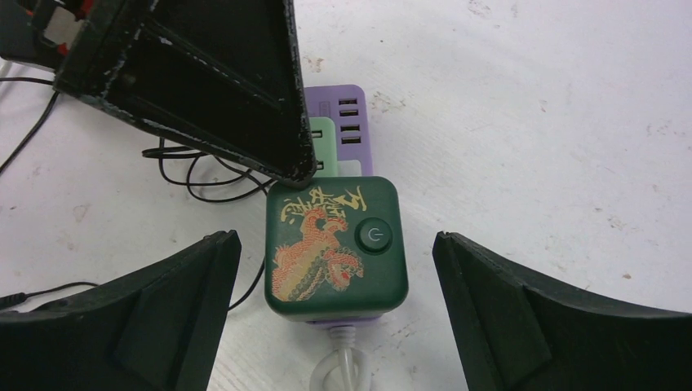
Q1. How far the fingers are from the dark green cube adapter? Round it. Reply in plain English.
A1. It's 2 centimeters.

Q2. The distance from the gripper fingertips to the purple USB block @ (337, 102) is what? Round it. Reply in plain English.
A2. approx 12 centimeters

